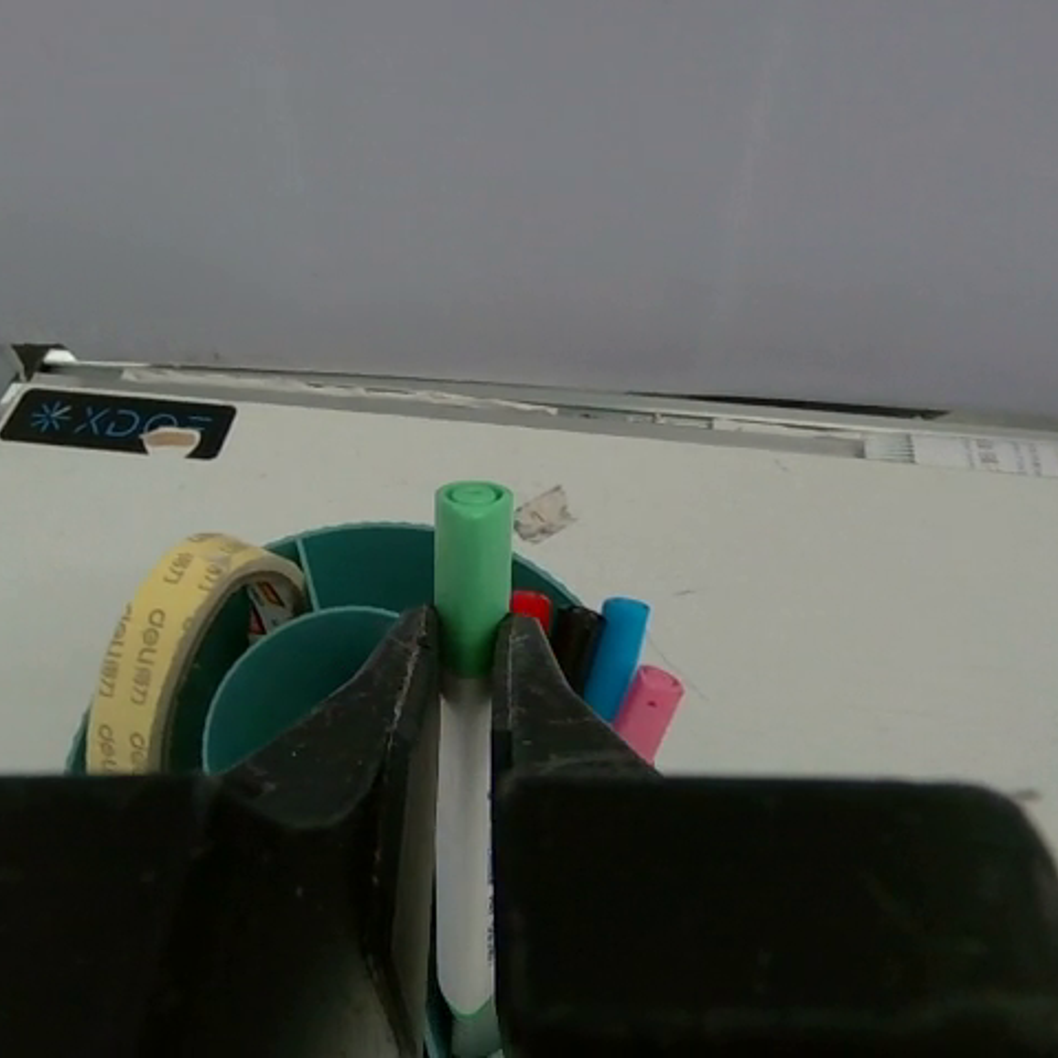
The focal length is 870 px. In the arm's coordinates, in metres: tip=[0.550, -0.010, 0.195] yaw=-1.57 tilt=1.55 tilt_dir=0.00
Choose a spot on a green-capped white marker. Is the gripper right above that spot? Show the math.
Green-capped white marker: at (470, 554)
Where the gripper would land: (474, 634)
Offset right in the picture: about 0.000 m
Offset up in the picture: about 0.008 m
Picture right, in the arm's axes = (cos(yaw), sin(yaw)) = (cos(-1.57), sin(-1.57)) = (0.001, -1.000)
Picture up, in the arm's axes = (-sin(yaw), cos(yaw)) = (1.000, 0.001)
Move = offset right * picture right + offset up * picture up = 0.000 * (0.001, -1.000) + 0.008 * (1.000, 0.001) = (0.008, 0.000) m
New position = tip + move = (0.550, -0.010) + (0.008, 0.000) = (0.558, -0.010) m
Length of the move = sqrt(0.008^2 + 0.000^2) = 0.008 m
Lined up (within 0.02 m)? 0.008 < 0.02, so yes
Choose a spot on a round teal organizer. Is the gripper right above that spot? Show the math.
Round teal organizer: at (329, 545)
Where the gripper would land: (474, 634)
Offset right in the picture: about -0.047 m
Offset up in the picture: about 0.078 m
Picture right, in the arm's axes = (cos(yaw), sin(yaw)) = (cos(-1.57), sin(-1.57)) = (0.001, -1.000)
Picture up, in the arm's axes = (-sin(yaw), cos(yaw)) = (1.000, 0.001)
Move = offset right * picture right + offset up * picture up = -0.047 * (0.001, -1.000) + 0.078 * (1.000, 0.001) = (0.078, 0.047) m
New position = tip + move = (0.550, -0.010) + (0.078, 0.047) = (0.628, 0.037) m
Length of the move = sqrt(0.078^2 + 0.047^2) = 0.091 m
Lined up (within 0.02 m)? 0.091 >= 0.02, so no
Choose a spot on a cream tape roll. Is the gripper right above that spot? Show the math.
Cream tape roll: at (170, 640)
Where the gripper would land: (474, 634)
Offset right in the picture: about -0.072 m
Offset up in the picture: about 0.026 m
Picture right, in the arm's axes = (cos(yaw), sin(yaw)) = (cos(-1.57), sin(-1.57)) = (0.001, -1.000)
Picture up, in the arm's axes = (-sin(yaw), cos(yaw)) = (1.000, 0.001)
Move = offset right * picture right + offset up * picture up = -0.072 * (0.001, -1.000) + 0.026 * (1.000, 0.001) = (0.026, 0.072) m
New position = tip + move = (0.550, -0.010) + (0.026, 0.072) = (0.576, 0.062) m
Length of the move = sqrt(0.026^2 + 0.072^2) = 0.077 m
Lined up (within 0.02 m)? 0.077 >= 0.02, so no
